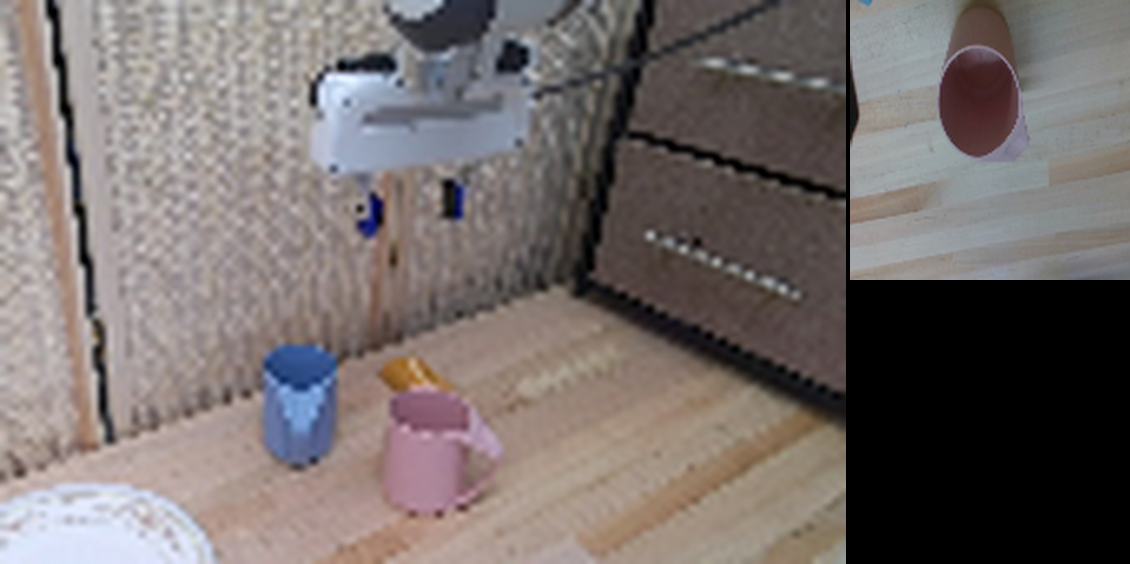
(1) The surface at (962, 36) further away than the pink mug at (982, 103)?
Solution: no
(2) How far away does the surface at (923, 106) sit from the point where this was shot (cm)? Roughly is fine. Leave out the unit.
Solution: 35
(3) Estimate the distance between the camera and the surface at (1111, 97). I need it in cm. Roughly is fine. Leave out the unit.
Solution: 34
